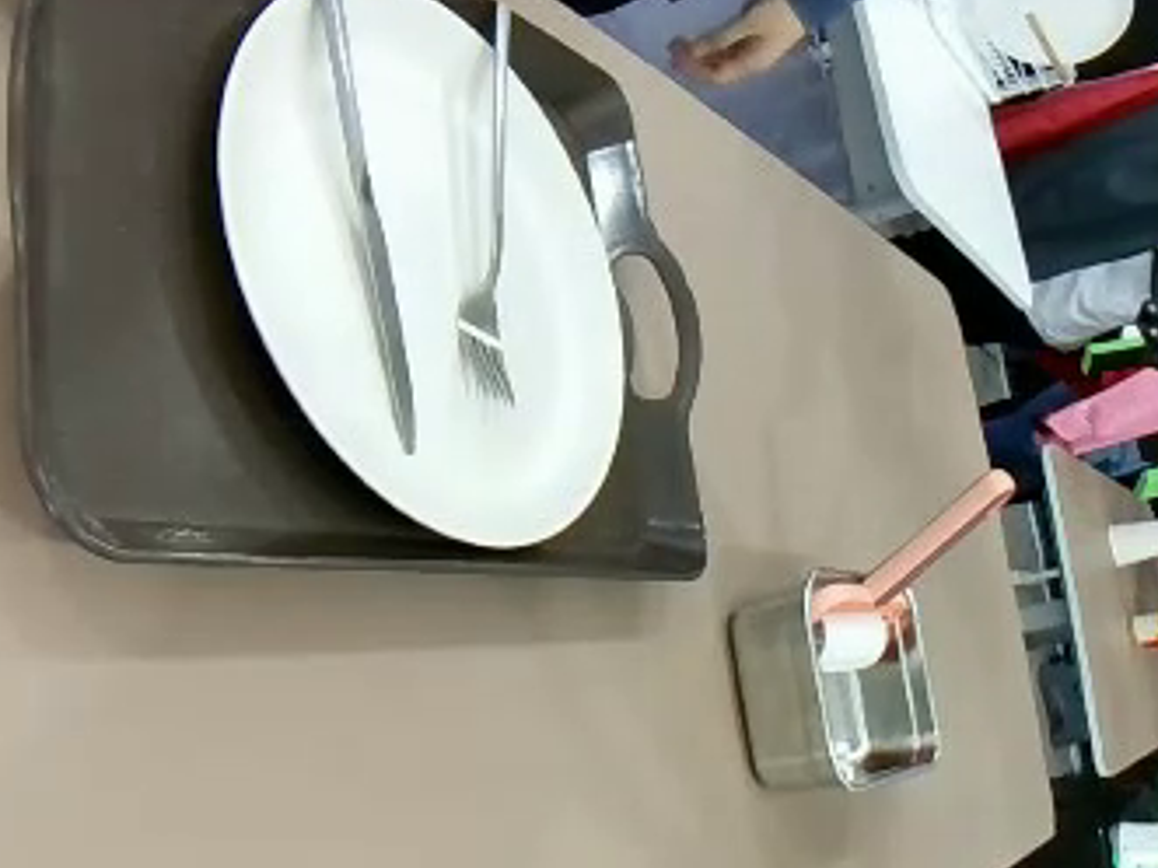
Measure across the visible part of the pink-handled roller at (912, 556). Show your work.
Physical span ≈ 13.4 cm
Edges: (829, 615), (1013, 487)
Span in the image = √((1013 - 829)² + (615 - 487)²) = 224 px
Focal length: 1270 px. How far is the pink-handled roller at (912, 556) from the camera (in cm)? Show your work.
Depth = focal length · physical span / span in the image = 1270 · 13.4 / 224 = 76.0 cm
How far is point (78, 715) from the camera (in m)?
0.338
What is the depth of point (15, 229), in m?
0.333
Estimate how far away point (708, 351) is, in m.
0.762
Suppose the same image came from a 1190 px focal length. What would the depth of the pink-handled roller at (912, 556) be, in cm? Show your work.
Depth = focal length · physical span / span in the image = 1190 · 13.4 / 224 = 71.2 cm
